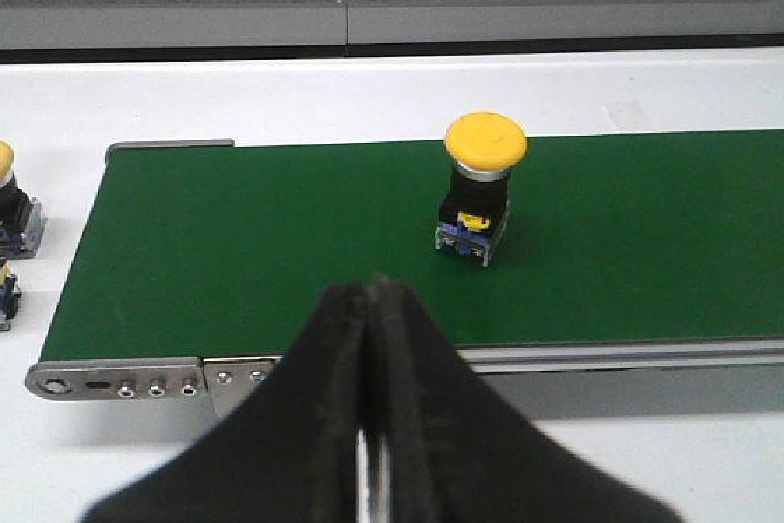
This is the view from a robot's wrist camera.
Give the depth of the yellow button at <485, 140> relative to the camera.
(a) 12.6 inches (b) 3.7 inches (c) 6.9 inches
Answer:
(a)
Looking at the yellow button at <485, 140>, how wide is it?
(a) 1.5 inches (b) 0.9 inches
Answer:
(a)
